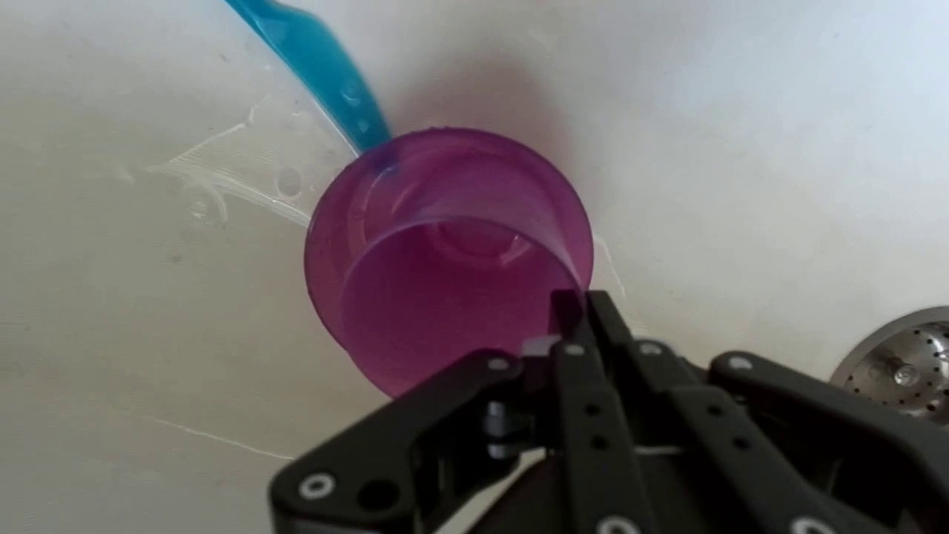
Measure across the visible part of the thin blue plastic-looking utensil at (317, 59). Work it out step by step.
True size ≈ 2.3 cm
Opposite edges: (298, 77), (338, 42)
Size in the image = √((338 − 298)² + (77 − 42)²) = 53 px
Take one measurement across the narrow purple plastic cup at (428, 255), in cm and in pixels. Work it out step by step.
True size ≈ 11.6 cm
Opposite edges: (311, 297), (579, 202)
Size in the image = √((579 − 311)² + (297 − 202)²) = 284 px
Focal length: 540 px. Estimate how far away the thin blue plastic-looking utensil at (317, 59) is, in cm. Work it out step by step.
Distance = focal length × true size ÷ size in the image = 540 × 2.3 ÷ 53 = 23.4 cm
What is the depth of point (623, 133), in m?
0.251
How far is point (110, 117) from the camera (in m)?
0.239
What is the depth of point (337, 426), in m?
0.320
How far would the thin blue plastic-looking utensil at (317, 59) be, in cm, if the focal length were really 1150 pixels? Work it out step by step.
Distance = focal length × true size ÷ size in the image = 1150 × 2.3 ÷ 53 = 49.9 cm
